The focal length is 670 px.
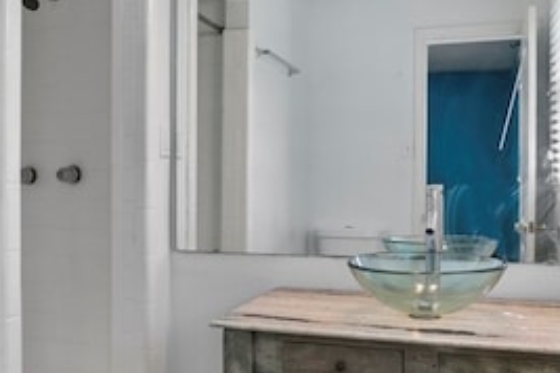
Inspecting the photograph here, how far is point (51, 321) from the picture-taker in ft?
8.42

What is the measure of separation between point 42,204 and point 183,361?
83 cm

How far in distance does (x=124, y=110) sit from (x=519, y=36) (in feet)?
4.10

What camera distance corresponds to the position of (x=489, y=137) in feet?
6.74

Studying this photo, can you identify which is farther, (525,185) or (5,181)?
(525,185)

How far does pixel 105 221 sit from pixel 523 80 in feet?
4.96

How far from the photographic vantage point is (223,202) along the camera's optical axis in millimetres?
2281

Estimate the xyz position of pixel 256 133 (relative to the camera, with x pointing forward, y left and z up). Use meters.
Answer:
(2.27, 0.08, 0.18)

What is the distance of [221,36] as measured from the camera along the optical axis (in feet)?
7.49

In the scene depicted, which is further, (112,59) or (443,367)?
(112,59)

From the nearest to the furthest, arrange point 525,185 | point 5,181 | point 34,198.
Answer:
point 5,181 → point 525,185 → point 34,198

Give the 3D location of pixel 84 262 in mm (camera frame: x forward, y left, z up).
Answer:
(2502, 746, -290)

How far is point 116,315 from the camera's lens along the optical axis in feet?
7.19

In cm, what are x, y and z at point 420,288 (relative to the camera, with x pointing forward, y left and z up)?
(164, -34, -25)

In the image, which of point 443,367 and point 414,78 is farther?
point 414,78

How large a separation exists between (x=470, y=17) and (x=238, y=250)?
105 cm

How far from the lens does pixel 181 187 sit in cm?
229

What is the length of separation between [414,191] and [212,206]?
67 cm

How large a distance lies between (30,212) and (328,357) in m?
1.46

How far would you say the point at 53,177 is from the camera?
8.29 ft

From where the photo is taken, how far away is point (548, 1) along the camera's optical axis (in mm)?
2010

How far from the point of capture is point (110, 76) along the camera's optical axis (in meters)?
2.40

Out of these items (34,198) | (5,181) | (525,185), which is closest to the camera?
(5,181)
